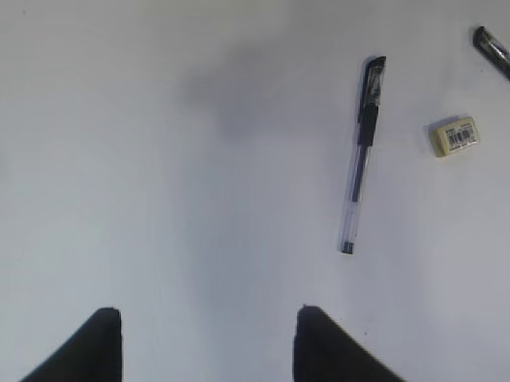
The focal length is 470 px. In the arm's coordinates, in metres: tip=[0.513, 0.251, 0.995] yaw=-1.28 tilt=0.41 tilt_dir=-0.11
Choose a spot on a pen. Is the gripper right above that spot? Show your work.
Pen: at (375, 68)
Where the gripper would land: (153, 261)
Offset right in the image ≈ 0.165 m
Offset up in the image ≈ 0.146 m
Image right, in the arm's axes = (cos(yaw), sin(yaw)) = (cos(-1.28), sin(-1.28)) = (0.287, -0.958)
Image up, in the arm's axes = (-sin(yaw), cos(yaw)) = (0.958, 0.287)
Move = offset right × image right + offset up × image up = 0.165 × (0.287, -0.958) + 0.146 × (0.958, 0.287) = (0.187, -0.116) m
Target = tip + move = (0.513, 0.251) + (0.187, -0.116) = (0.700, 0.135) m
Length of the move = √(0.187² + (-0.116)²) = 0.220 m
Lined up (within 0.02 m)? 0.220 ≥ 0.02, so no
